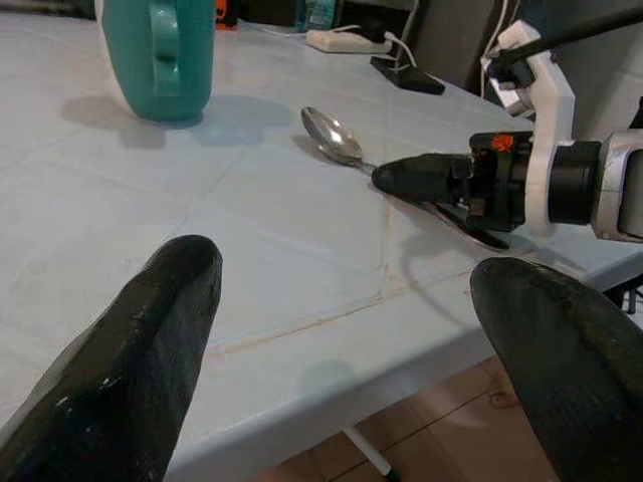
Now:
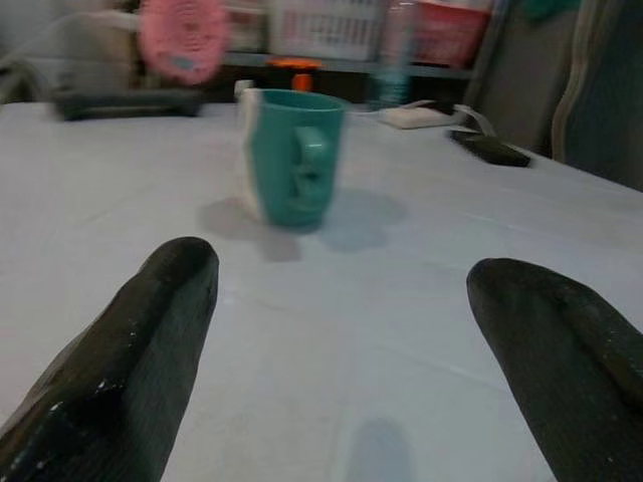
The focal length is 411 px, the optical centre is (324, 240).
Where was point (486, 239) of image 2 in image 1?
[365, 145]
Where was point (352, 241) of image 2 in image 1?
[224, 138]
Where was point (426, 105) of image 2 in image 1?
[355, 31]
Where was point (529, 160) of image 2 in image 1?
[444, 89]
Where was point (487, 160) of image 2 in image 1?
[400, 85]
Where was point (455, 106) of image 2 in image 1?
[386, 35]
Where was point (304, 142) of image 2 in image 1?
[157, 22]
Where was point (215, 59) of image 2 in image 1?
out of view
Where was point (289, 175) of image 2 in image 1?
[147, 60]
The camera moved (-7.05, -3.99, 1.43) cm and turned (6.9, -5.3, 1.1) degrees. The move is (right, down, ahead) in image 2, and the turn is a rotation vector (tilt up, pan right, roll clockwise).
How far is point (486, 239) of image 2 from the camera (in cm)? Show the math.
In image 1: (365, 145)
Lens distortion: small
Corrected for the turn = (365, 145) rotated by (-6.9, 5.3, -1.1) degrees = (401, 194)
Shift in x = 401 − 486 = -85 px
Pixels from centre = 401 − 324 = 77 px
Depth = (focal length × move right − pixels from centre × move ahead) ÷ shift = (411 × (-7.05) − 77 × 1.43) ÷ (-85) = (-2897.55 − 110.11) ÷ (-85) = -3007.66 ÷ (-85) = 35.4 cm
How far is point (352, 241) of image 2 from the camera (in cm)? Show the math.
In image 1: (224, 138)
Lens distortion: small
Corrected for the turn = (224, 138) rotated by (-6.9, 5.3, -1.1) degrees = (264, 192)
Shift in x = 264 − 352 = -88 px
Pixels from centre = 264 − 324 = -60 px
Depth = (focal length × move right − pixels from centre × move ahead) ÷ shift = (411 × (-7.05) − (-60) × 1.43) ÷ (-88) = (-2897.55 − (-85.8)) ÷ (-88) = -2811.75 ÷ (-88) = 32.0 cm
